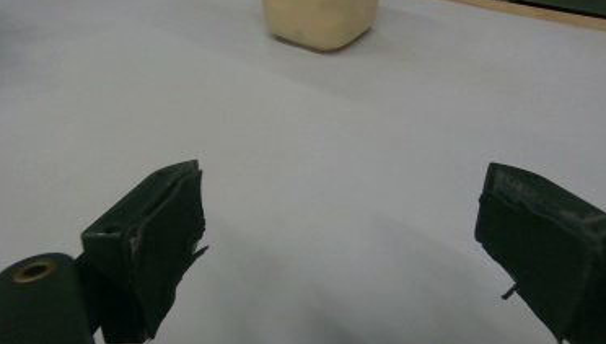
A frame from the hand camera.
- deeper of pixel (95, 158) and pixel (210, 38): pixel (210, 38)
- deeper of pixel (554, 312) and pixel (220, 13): pixel (220, 13)
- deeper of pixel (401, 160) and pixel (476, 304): pixel (401, 160)
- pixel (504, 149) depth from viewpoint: 8.1 inches
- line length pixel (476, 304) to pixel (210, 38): 11.5 inches
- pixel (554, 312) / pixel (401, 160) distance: 5.3 inches
